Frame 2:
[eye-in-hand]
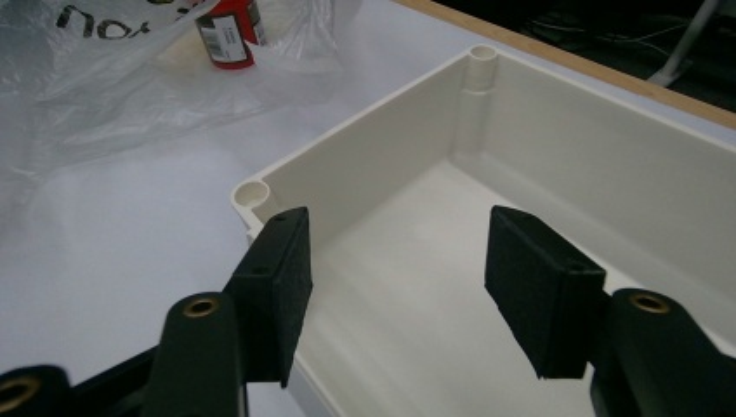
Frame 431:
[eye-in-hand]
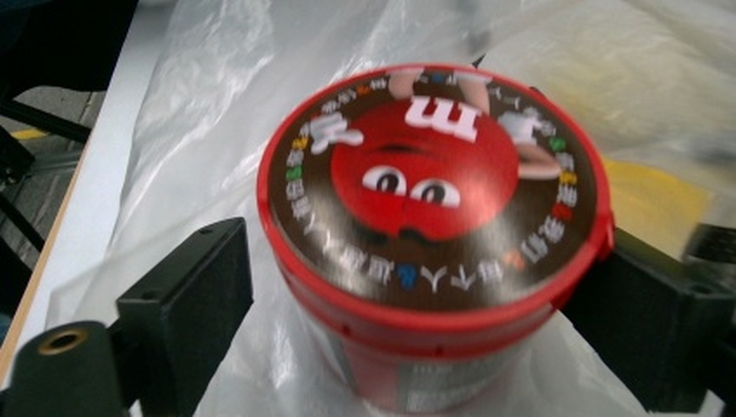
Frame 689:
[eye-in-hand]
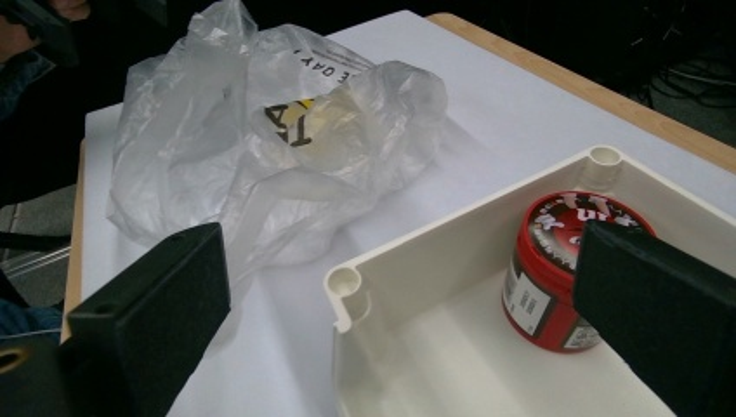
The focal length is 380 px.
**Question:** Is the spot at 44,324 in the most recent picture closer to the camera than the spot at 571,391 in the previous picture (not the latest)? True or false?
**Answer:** False

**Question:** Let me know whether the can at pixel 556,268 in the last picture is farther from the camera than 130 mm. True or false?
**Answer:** True

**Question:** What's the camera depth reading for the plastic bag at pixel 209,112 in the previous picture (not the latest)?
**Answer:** Around 198 mm

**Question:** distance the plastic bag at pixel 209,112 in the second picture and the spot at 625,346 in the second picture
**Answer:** Around 199 mm

